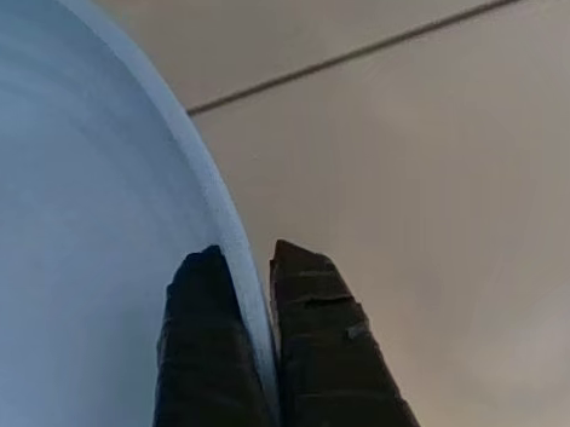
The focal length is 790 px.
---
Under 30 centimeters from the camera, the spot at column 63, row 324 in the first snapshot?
yes
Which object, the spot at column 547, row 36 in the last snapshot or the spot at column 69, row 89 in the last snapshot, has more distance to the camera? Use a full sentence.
I'd go with the spot at column 547, row 36 in the last snapshot.
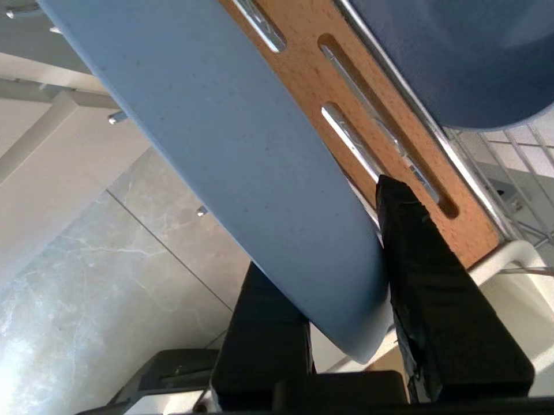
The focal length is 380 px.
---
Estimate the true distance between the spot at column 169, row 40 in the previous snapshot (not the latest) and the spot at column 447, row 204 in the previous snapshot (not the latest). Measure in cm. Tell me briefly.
Straight line: 14.6 centimeters.
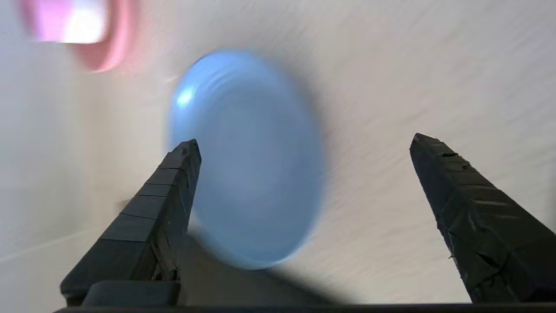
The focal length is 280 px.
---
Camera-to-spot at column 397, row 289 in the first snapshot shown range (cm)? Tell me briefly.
Roughly 30.0 centimeters.
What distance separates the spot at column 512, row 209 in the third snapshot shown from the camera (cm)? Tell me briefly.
Approximately 7.5 centimeters.
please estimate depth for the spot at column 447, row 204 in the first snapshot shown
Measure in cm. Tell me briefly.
28.5 centimeters or so.
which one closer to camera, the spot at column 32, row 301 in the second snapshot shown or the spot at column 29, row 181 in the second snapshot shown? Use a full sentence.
It looks like the spot at column 29, row 181 in the second snapshot shown is nearer.
